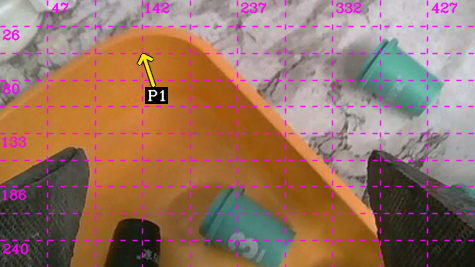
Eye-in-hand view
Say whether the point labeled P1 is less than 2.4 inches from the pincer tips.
No.
